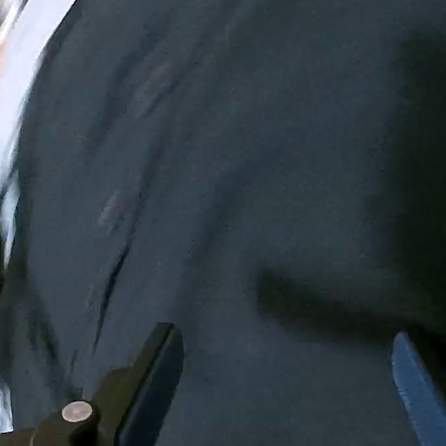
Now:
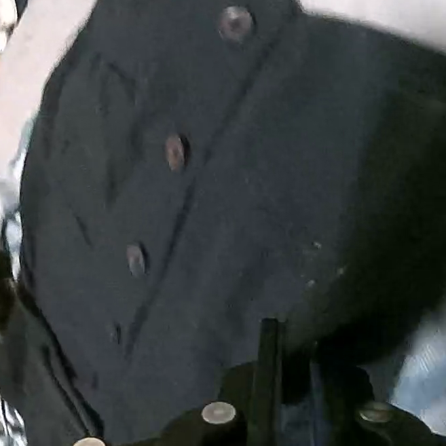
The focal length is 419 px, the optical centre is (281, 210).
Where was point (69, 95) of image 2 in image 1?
[63, 65]
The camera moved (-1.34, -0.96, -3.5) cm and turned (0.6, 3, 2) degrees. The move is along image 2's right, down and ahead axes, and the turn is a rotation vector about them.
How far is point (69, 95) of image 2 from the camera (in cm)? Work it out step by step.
In image 1: (63, 65)
Lens distortion: too large to triangulate
Estimated depth ~ 32.3 cm
